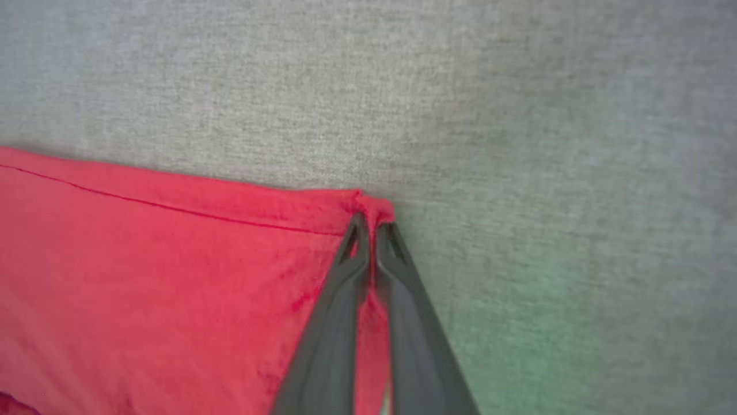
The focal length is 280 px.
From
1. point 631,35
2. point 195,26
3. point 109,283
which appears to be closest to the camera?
point 631,35

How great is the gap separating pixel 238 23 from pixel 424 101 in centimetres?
7.0

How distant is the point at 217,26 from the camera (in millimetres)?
97

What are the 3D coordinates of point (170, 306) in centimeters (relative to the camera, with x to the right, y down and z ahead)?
(-8.1, 4.2, 11.4)

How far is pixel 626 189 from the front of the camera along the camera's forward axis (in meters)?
0.076

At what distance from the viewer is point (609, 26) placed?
72mm

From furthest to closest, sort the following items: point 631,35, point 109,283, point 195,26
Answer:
point 109,283
point 195,26
point 631,35

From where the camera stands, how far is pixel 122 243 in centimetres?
11.6

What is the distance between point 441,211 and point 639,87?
62 millimetres

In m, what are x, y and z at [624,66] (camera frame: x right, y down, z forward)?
(0.069, -0.037, 0.072)

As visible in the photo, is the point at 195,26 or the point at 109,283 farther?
the point at 109,283

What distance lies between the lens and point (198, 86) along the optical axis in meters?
0.101

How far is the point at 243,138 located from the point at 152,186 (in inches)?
1.79

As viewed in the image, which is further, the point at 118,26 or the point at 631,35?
the point at 118,26

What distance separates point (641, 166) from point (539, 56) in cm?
4.1

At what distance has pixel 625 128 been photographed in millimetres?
74

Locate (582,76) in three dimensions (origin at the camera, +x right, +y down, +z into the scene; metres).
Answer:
(0.059, -0.035, 0.075)

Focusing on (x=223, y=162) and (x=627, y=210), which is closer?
(x=627, y=210)

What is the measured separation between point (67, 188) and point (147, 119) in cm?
5.5

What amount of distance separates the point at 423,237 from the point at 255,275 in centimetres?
6.2

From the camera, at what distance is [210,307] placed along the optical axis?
109 millimetres

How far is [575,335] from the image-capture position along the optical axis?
0.275 ft

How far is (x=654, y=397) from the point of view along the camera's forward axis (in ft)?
0.268
